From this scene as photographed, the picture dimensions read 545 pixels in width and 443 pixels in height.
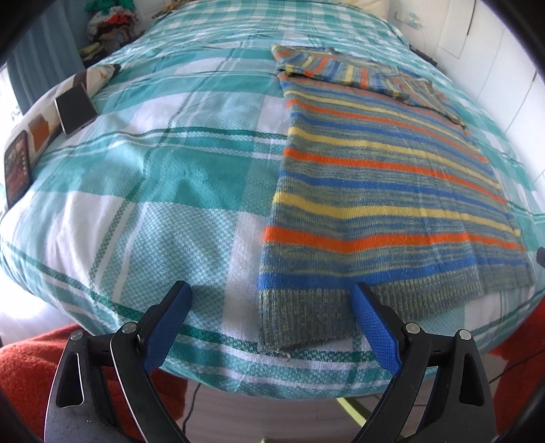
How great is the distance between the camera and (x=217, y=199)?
0.133m

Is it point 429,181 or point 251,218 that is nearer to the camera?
point 251,218

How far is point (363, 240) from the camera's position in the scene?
0.125m

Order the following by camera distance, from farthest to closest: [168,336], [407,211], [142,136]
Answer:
[142,136], [407,211], [168,336]

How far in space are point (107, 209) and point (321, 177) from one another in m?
0.164

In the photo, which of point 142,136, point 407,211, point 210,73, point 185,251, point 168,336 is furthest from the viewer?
point 210,73

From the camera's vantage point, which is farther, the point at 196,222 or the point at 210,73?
the point at 210,73

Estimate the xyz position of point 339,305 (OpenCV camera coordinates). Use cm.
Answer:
(3.7, 4.3, 10.4)

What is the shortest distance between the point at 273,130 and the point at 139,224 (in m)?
0.139

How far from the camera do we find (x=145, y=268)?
105 mm

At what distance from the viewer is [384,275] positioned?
112 mm

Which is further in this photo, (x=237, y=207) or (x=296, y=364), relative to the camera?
(x=237, y=207)

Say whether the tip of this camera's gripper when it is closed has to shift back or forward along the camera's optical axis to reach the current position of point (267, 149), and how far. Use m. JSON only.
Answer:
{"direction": "forward", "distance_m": 0.036}

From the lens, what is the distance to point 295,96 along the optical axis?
0.206 meters

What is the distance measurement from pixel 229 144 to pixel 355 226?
0.395ft

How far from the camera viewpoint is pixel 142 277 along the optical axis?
4.05 inches

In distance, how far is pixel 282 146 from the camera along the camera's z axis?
0.556 ft

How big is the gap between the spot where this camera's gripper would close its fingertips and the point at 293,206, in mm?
50

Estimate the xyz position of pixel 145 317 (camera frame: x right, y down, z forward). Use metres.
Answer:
(-0.053, 0.038, 0.071)

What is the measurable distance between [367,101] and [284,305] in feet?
0.903

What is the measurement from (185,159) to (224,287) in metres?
0.110

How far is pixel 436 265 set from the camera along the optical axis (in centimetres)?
11.6

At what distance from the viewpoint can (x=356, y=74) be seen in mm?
277

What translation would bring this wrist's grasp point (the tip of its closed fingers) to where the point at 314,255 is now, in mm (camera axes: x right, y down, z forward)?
(25, -19, -14)

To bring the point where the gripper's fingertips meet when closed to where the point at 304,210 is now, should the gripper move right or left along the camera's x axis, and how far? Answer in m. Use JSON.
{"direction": "right", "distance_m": 0.022}

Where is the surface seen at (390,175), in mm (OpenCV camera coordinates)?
(105, -45, 158)

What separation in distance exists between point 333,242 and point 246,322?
0.068 meters
